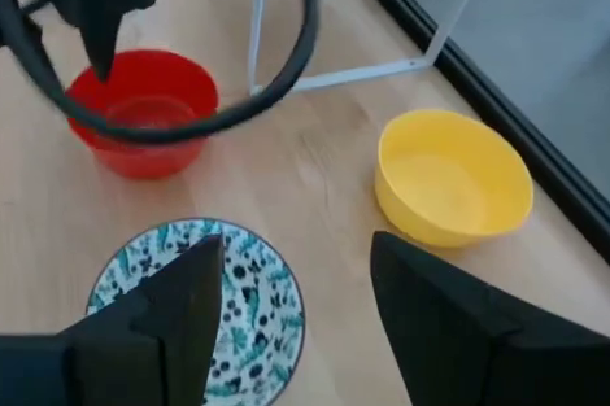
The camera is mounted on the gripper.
How far off is the patterned bowl at 258,344 from the hand's fingertips? (Unit: centimeters) A rough figure will do. Digits only.
Answer: 17
To get my fingers lined up with the yellow bowl at 452,173, which way and how far do I move sideways? (Unit: centimeters) A rough figure will do. Digits only. Use signs: + is right.
Answer: +16
How far forward is the yellow bowl at 452,173, measured from the fingertips along where the gripper points? (Unit: centimeters) A rough figure will do. Digits only.
Answer: 25
